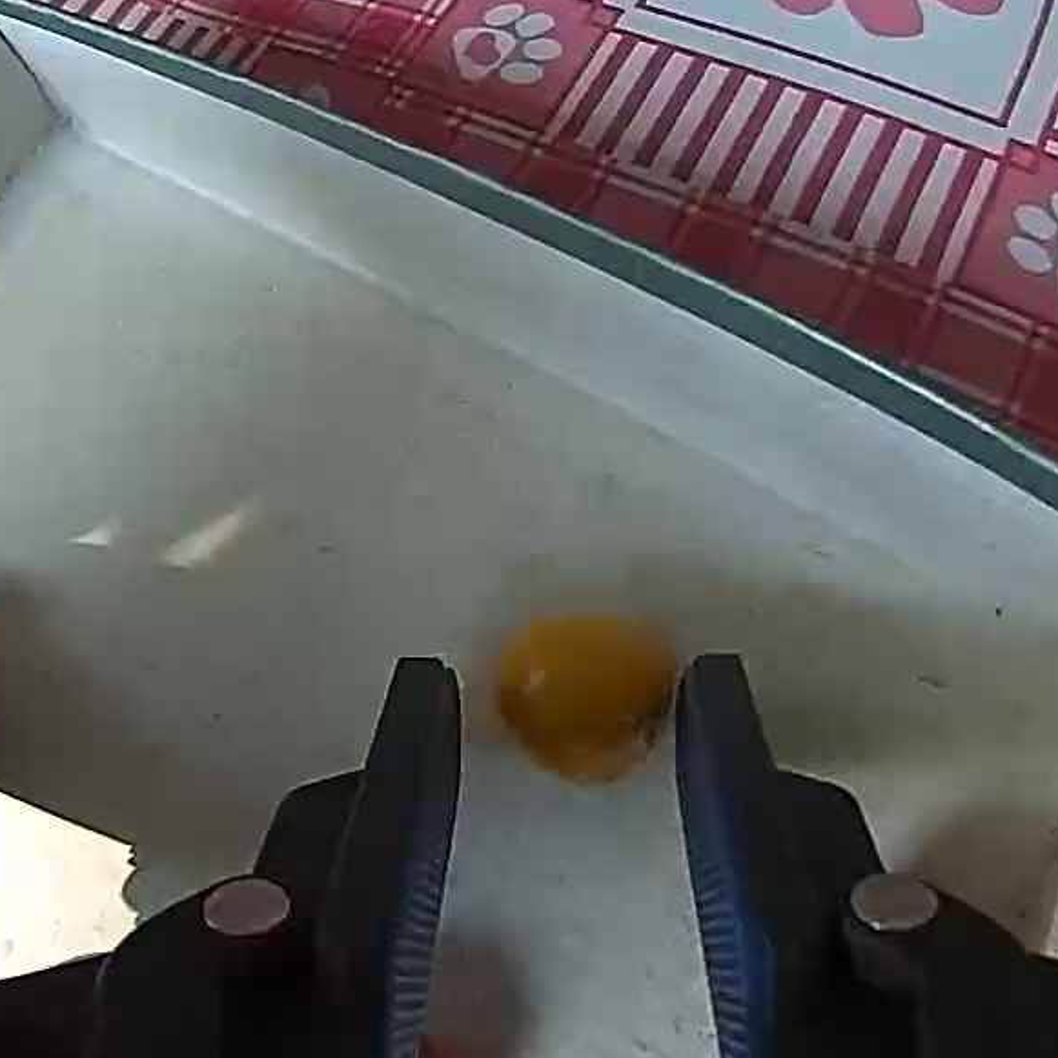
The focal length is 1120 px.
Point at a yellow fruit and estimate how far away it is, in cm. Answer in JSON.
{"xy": [583, 685], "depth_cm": 11.7}
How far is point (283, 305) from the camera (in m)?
0.16
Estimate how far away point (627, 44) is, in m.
0.18
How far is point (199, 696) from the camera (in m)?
0.14
